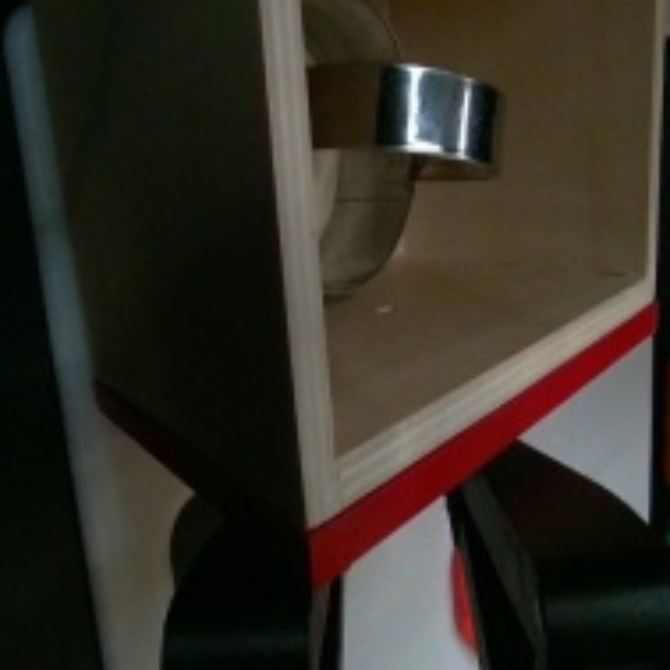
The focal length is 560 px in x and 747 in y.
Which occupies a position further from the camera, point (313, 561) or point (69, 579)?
point (69, 579)

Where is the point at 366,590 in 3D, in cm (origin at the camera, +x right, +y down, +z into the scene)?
(1.3, 7.5, 21.4)

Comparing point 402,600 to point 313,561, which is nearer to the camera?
point 313,561

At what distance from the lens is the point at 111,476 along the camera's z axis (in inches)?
6.00

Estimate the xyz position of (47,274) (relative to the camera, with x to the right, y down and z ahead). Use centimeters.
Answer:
(-6.9, -1.1, 14.0)

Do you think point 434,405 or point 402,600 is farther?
point 402,600

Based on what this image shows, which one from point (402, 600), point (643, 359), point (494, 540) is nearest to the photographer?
point (494, 540)

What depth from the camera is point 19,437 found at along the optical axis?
0.141 m

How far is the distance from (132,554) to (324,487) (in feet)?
0.346

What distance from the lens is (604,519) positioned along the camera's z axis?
0.081m

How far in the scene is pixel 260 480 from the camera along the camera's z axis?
79 millimetres

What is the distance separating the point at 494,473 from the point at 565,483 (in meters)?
0.013

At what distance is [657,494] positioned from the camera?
38.8cm

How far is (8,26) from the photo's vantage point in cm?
13.4

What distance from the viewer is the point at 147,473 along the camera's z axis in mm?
158

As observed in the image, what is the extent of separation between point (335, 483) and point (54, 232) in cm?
10.0

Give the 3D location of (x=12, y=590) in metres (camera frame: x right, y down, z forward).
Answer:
(-0.080, 0.048, 0.142)

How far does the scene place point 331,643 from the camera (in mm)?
106

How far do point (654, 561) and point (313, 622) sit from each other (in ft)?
0.153

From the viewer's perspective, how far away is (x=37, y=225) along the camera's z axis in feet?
0.455

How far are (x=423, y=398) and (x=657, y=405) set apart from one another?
363 mm

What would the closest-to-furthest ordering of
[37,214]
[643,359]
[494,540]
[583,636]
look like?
[583,636] → [494,540] → [37,214] → [643,359]
